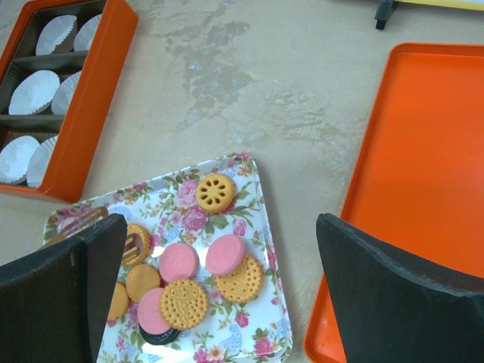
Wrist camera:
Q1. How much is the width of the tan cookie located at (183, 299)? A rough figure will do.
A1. 5cm

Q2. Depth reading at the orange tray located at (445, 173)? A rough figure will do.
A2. 29cm

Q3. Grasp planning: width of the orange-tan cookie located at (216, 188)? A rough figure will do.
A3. 4cm

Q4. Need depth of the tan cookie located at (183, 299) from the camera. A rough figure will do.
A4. 32cm

